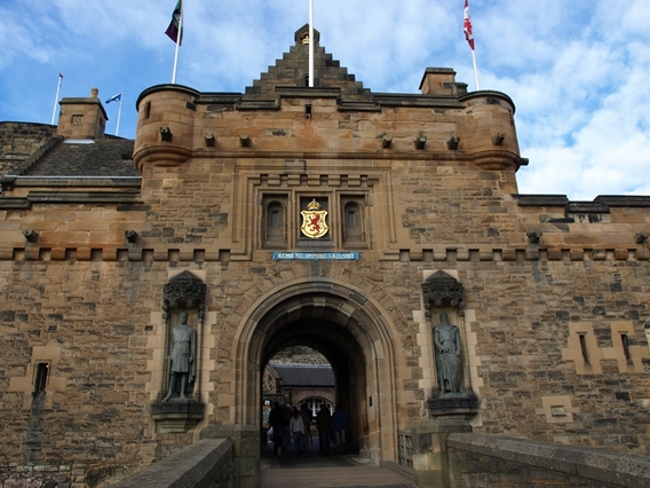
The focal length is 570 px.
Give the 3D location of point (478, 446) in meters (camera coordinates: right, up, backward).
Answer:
(1.93, -2.54, -7.15)

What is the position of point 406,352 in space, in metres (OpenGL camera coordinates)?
(1.71, -2.26, -11.89)

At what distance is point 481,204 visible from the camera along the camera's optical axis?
13.2 meters

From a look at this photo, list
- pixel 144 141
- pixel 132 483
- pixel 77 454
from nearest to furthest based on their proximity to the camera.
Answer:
pixel 132 483 < pixel 77 454 < pixel 144 141

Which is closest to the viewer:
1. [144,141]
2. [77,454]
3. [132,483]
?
[132,483]

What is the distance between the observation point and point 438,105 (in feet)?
45.7

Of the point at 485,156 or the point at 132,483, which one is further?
the point at 485,156

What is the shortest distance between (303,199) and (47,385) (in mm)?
6594

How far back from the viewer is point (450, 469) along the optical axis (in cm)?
826

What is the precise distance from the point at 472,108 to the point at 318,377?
25479mm

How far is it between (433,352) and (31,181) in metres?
11.6

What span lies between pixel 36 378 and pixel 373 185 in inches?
324

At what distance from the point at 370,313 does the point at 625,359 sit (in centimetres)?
555

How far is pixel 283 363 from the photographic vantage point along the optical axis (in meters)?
37.7

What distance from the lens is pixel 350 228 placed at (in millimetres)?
13176

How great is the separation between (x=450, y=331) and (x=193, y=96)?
26.4 feet

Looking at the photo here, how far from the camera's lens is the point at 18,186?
15.4 meters

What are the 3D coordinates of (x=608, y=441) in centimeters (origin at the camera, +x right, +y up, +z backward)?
(575, -400, -1158)

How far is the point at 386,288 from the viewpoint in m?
12.4

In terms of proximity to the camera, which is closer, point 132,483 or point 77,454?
point 132,483

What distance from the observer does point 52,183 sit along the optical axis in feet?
50.6

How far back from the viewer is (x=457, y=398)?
11.4 m
